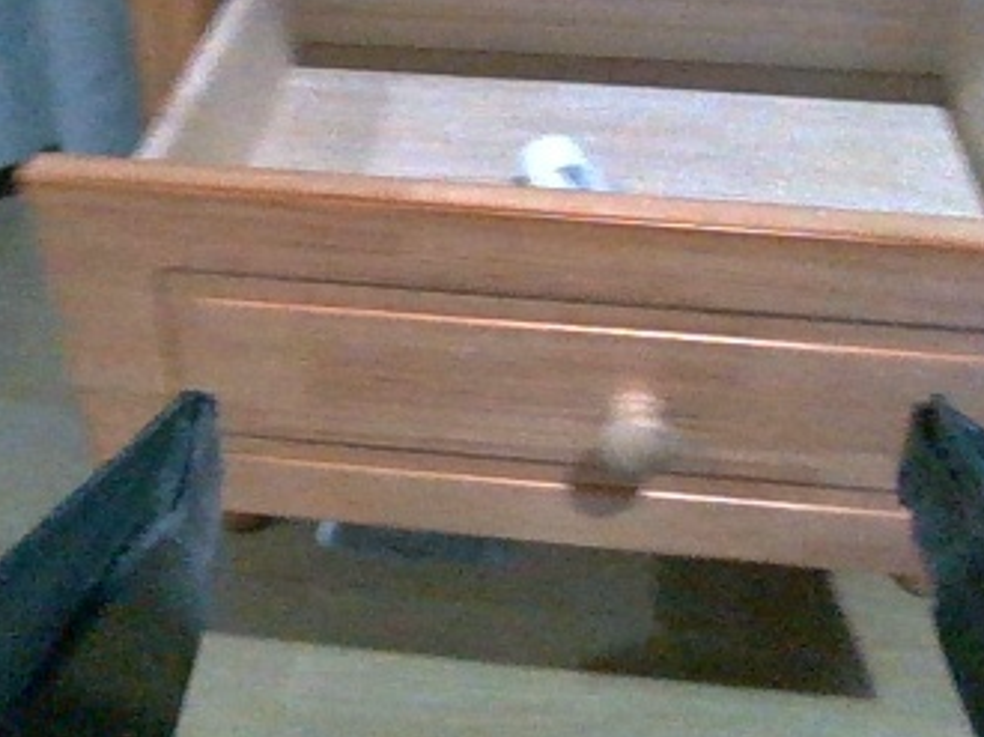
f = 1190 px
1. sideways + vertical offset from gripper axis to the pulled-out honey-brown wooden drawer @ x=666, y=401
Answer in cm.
right: 6.2 centimetres, down: 17.7 centimetres
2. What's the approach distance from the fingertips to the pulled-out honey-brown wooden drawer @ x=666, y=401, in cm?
21.7 centimetres
